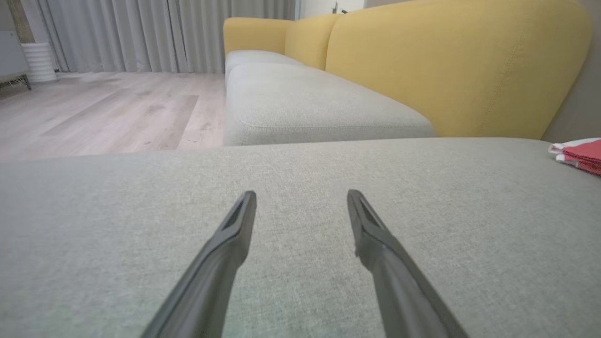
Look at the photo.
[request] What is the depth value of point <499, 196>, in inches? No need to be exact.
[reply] 9in.
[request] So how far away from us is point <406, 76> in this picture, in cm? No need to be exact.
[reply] 80cm.
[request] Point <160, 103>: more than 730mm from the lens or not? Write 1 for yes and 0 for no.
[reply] 1
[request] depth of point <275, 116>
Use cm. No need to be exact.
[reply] 53cm.
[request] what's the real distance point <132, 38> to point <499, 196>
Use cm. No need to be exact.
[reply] 381cm.
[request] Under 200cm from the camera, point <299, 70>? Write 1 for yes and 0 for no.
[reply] 1
